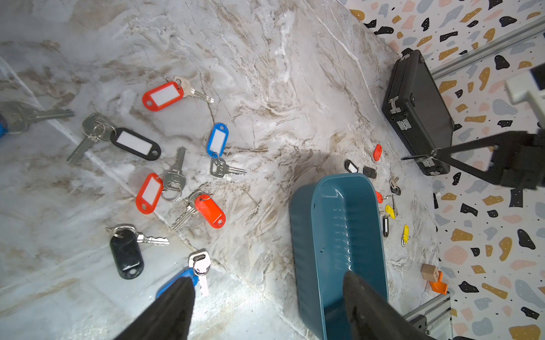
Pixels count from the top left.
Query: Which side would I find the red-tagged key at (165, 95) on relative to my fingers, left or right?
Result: left
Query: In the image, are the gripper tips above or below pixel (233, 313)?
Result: above
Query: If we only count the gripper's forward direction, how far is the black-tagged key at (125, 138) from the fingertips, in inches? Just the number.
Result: 5.4
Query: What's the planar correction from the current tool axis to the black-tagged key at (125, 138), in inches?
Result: 6.1 left, 1.2 up
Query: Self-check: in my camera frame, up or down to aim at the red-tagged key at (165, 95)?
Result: up
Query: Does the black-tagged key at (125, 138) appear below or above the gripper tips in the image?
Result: above
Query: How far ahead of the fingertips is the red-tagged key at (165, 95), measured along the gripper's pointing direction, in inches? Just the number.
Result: 7.3
